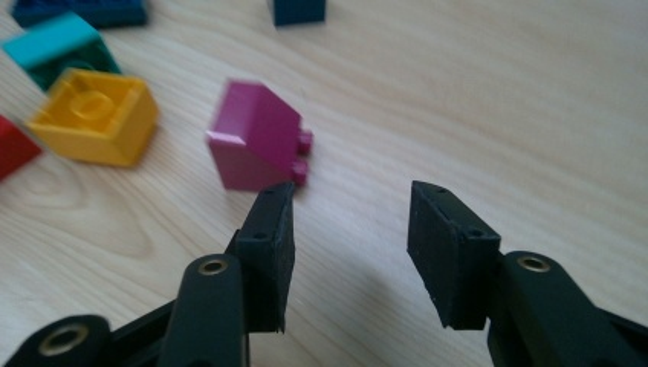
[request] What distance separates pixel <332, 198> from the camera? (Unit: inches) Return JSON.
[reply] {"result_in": 5.5}
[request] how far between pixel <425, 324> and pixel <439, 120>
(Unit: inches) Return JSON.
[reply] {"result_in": 3.9}
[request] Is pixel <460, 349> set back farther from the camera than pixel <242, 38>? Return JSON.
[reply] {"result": false}
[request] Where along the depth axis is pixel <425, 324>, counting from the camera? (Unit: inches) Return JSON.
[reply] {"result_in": 4.5}
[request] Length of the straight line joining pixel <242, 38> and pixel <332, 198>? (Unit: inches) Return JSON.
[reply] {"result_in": 4.5}
